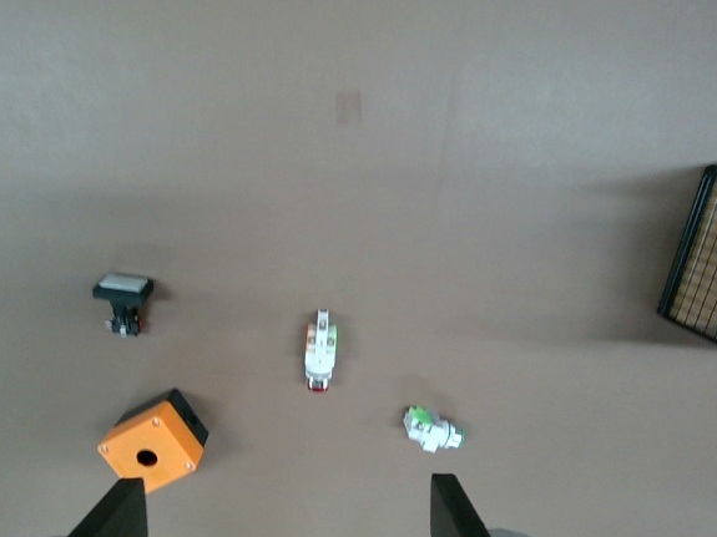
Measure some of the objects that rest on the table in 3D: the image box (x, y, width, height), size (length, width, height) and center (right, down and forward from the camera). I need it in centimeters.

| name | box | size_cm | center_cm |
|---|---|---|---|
| white electrical connector | [304, 310, 33, 82] | [8.0, 2.9, 3.6] | [-3.9, 8.6, 49.8] |
| white green pneumatic fitting | [403, 406, 62, 46] | [6.9, 3.1, 3.8] | [8.2, 17.7, 53.0] |

